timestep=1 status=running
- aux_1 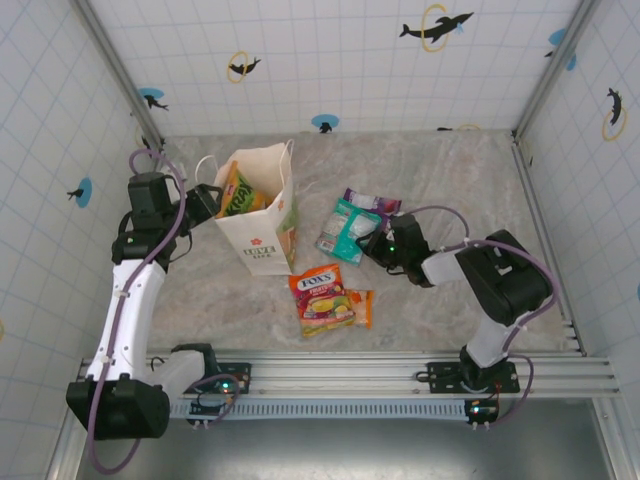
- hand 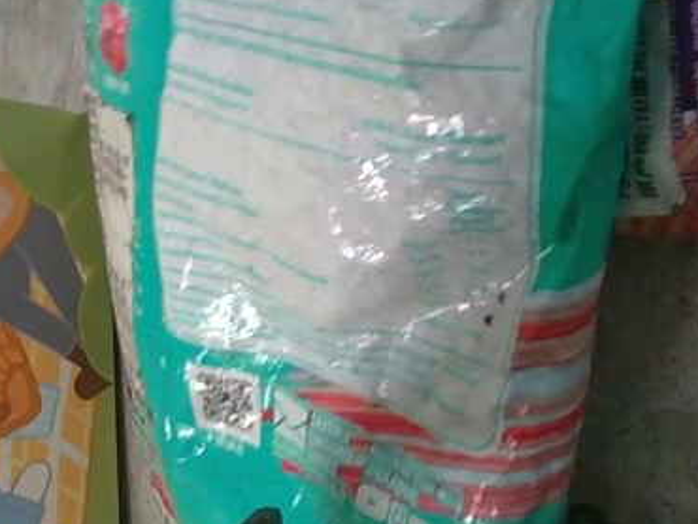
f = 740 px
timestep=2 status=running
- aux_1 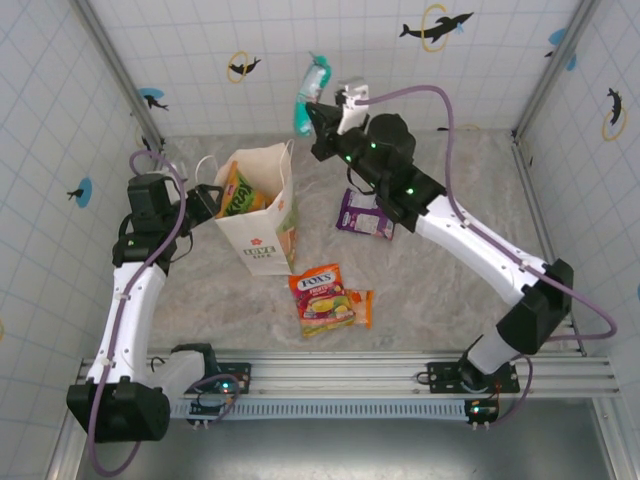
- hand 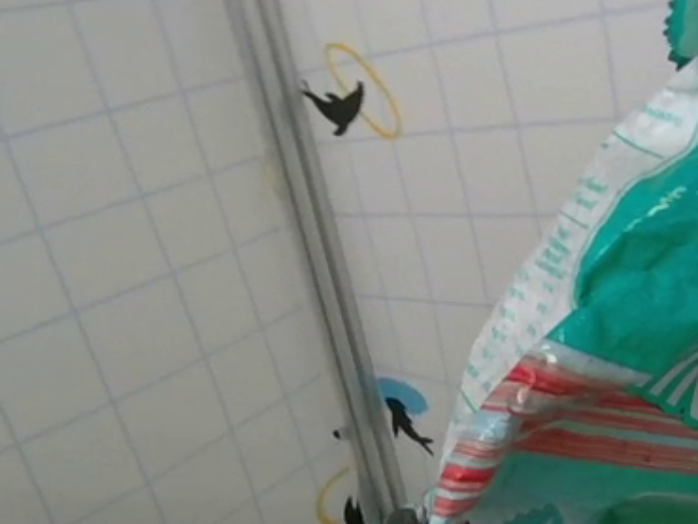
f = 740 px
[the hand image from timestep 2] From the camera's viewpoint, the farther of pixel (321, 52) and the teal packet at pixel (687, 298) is pixel (321, 52).
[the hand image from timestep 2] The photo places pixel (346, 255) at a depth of 78 centimetres.
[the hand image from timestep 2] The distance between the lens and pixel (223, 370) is 73 centimetres.
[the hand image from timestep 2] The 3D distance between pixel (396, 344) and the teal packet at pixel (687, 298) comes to 70 centimetres.
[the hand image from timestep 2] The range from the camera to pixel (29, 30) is 60 centimetres.
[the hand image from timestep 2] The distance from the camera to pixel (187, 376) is 71 centimetres.
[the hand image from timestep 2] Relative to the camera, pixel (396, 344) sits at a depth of 77 centimetres.
